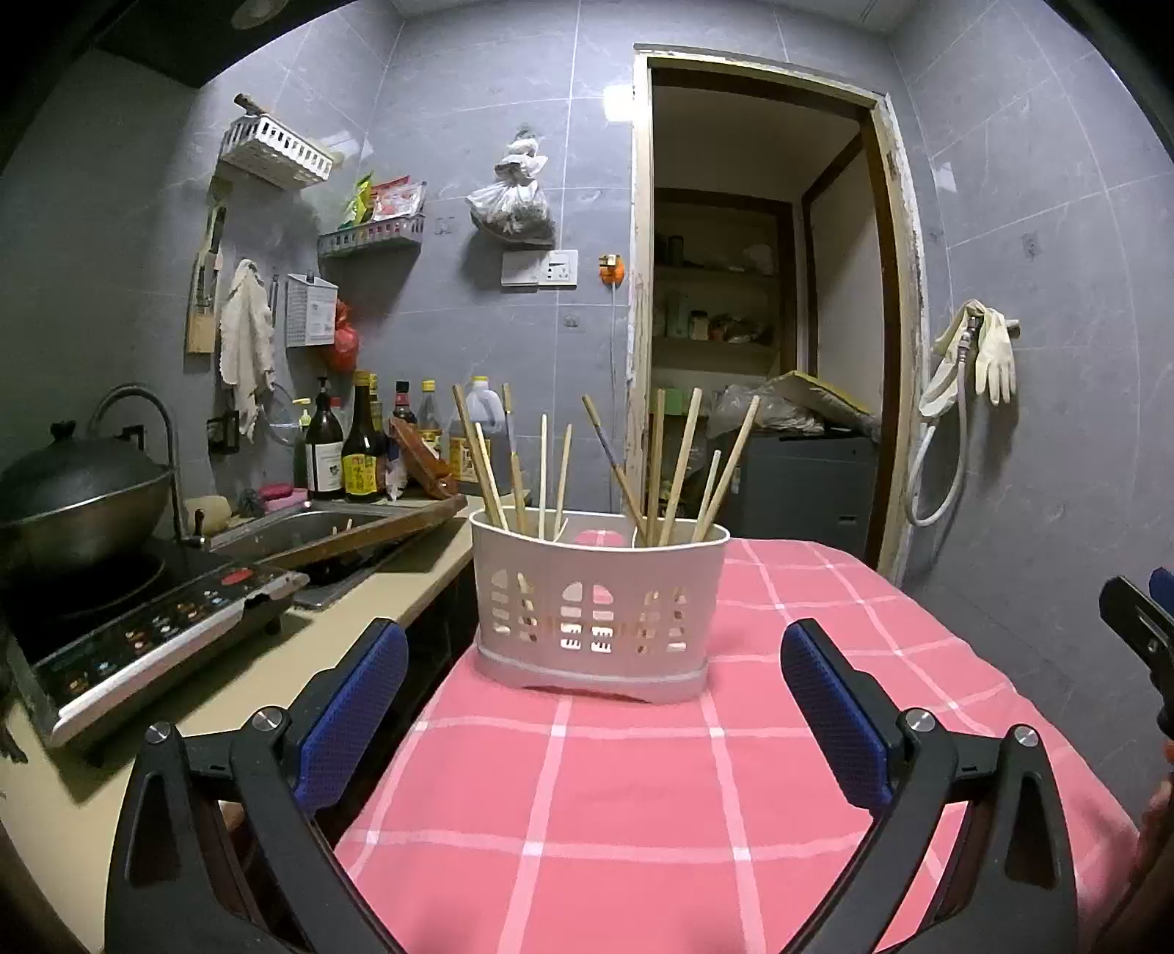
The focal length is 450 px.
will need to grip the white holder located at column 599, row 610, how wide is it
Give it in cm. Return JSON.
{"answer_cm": 17.5}

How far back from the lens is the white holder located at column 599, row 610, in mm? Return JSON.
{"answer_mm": 299}

